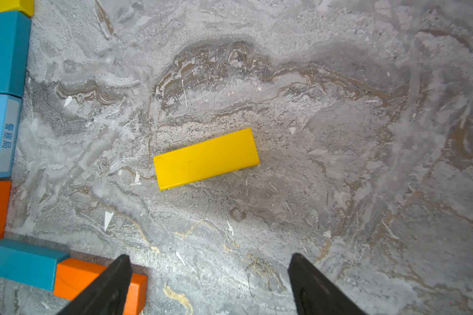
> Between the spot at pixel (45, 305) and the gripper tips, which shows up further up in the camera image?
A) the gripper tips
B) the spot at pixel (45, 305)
A) the gripper tips
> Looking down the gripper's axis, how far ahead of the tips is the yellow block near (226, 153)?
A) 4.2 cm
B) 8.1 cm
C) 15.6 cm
B) 8.1 cm
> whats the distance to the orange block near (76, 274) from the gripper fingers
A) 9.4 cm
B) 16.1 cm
B) 16.1 cm
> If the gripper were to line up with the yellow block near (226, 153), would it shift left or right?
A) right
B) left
A) right
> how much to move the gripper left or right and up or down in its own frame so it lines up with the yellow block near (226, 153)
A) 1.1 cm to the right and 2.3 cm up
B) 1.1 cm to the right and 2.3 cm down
A) 1.1 cm to the right and 2.3 cm up
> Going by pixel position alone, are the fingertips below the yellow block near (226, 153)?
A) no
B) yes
B) yes
